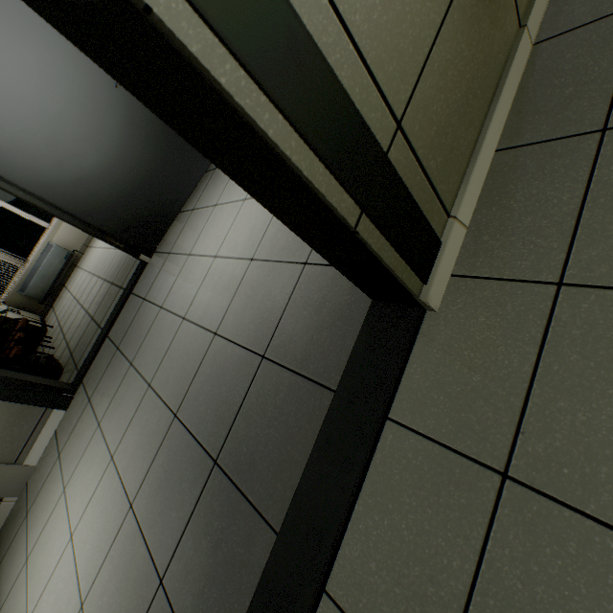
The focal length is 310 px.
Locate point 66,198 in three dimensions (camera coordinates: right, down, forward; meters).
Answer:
(-2.11, -0.95, 2.70)

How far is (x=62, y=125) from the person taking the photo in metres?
2.51

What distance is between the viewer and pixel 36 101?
2.38 m

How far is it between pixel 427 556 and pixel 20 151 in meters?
3.59

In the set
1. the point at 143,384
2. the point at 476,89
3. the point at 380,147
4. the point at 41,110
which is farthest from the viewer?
the point at 41,110

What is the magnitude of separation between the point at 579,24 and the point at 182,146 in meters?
2.98

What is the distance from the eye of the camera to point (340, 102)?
0.59 m

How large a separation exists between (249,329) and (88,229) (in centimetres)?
240

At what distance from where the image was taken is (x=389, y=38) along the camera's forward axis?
67 centimetres

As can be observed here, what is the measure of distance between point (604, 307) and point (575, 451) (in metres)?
0.34

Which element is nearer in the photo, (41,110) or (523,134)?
(523,134)

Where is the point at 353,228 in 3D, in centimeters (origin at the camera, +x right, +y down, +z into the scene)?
(11, -18, 69)

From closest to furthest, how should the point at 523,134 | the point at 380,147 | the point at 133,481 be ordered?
the point at 380,147 < the point at 523,134 < the point at 133,481

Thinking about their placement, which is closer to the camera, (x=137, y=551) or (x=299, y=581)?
(x=299, y=581)

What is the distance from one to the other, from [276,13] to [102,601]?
230 cm

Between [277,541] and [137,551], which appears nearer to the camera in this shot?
[277,541]

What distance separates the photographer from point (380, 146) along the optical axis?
0.69 meters

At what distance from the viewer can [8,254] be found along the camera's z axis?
6.06 metres

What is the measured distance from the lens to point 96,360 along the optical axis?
3.08 meters

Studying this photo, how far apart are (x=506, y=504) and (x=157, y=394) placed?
74.7 inches

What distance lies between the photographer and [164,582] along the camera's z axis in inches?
49.5

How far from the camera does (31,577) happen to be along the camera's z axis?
2045mm

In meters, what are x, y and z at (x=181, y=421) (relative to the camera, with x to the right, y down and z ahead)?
(-0.68, 0.62, 1.66)
